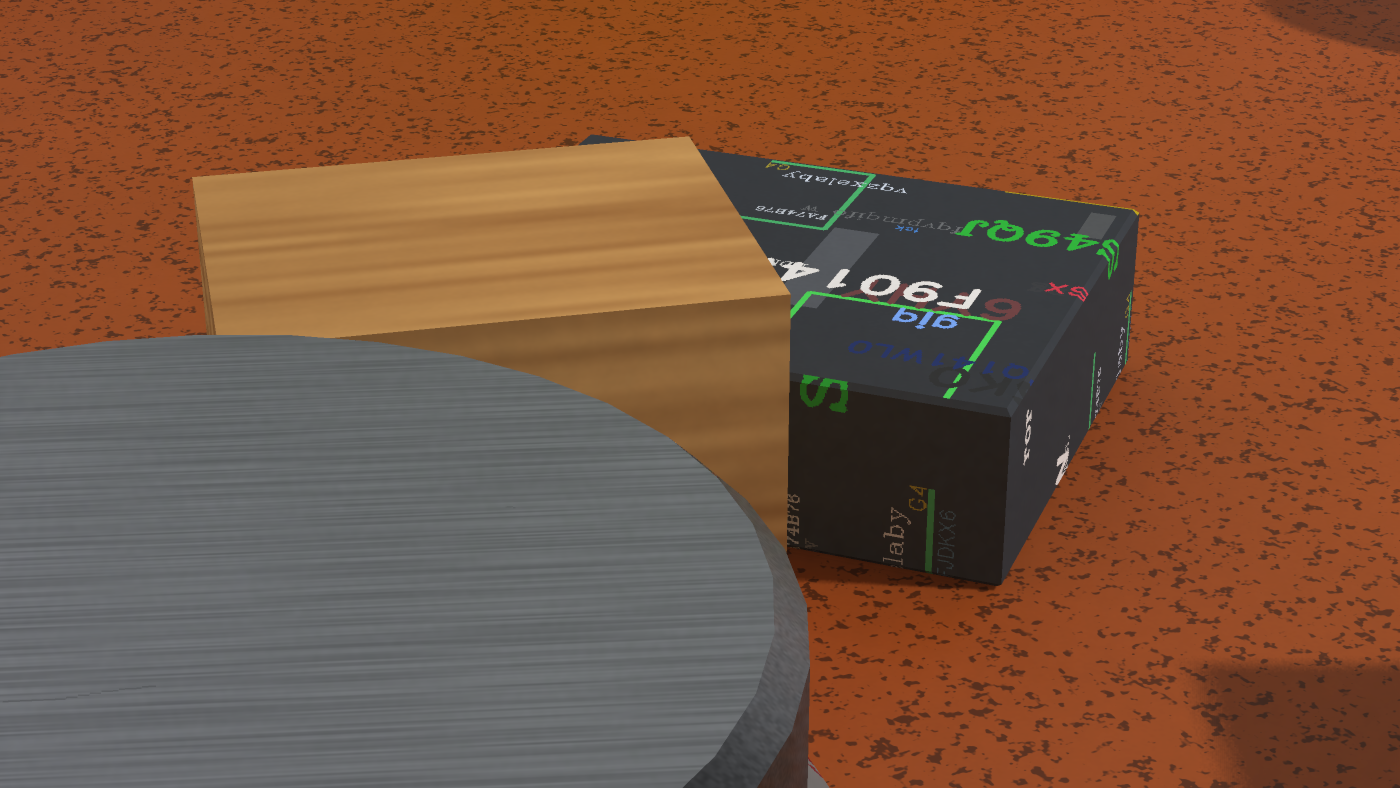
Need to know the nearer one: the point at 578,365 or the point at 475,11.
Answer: point at 578,365
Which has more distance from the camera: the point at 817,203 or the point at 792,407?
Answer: point at 817,203
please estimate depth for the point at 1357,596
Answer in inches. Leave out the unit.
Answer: 13.2
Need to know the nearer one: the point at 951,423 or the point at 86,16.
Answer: point at 951,423
